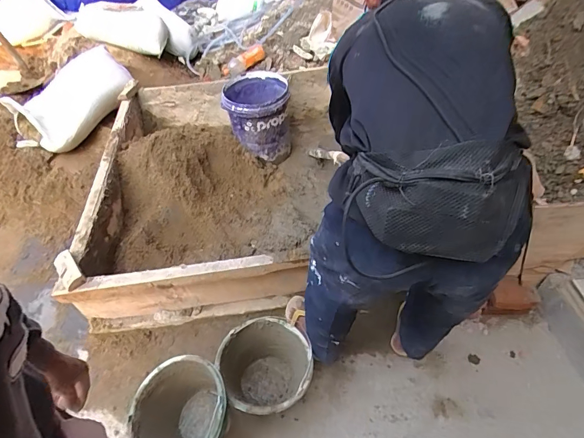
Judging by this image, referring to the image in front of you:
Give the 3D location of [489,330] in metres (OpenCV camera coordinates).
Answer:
(0.657, 0.372, 1.265)

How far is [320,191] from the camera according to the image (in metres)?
1.758

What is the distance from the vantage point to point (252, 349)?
1202 mm

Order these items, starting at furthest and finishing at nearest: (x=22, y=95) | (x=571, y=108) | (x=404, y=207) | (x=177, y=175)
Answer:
1. (x=22, y=95)
2. (x=177, y=175)
3. (x=571, y=108)
4. (x=404, y=207)

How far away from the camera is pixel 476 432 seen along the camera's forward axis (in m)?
1.055

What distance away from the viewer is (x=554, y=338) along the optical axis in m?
1.219

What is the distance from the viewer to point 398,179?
1.510ft

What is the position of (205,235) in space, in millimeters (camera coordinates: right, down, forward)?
(-360, 68, 1573)

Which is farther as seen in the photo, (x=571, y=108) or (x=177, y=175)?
(x=177, y=175)

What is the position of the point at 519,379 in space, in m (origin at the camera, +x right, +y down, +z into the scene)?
(0.681, 0.482, 1.138)

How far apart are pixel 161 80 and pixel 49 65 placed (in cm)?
58.6

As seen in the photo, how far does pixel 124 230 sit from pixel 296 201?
2.417 ft

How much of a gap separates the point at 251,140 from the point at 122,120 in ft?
1.937

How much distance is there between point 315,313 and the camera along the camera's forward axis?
38.89 inches

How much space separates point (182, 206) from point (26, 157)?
0.820m

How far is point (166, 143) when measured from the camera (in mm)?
1552

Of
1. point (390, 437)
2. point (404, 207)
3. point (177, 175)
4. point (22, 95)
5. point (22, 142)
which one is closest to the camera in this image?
point (404, 207)

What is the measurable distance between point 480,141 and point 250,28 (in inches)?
90.38

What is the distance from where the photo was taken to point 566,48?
1.331m

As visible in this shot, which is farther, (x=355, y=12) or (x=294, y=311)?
(x=355, y=12)

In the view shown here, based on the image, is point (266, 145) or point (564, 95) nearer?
point (564, 95)

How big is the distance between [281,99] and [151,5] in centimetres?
140.4

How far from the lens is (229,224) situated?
164.2 centimetres
